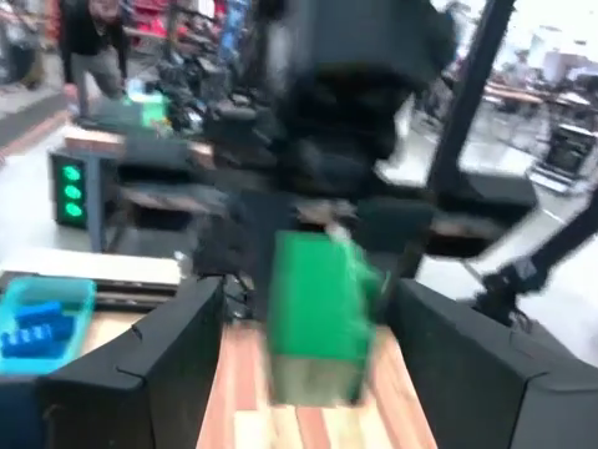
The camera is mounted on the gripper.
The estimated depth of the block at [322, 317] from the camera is nine centimetres.
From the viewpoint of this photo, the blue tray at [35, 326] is fifty-nine centimetres away.
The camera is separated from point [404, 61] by thirteen centimetres.
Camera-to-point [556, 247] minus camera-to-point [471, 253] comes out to fifty-four centimetres.
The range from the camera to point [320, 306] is ten centimetres.
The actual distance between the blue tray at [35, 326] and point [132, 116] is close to one hundred thirty-nine centimetres.
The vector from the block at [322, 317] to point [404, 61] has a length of nine centimetres.
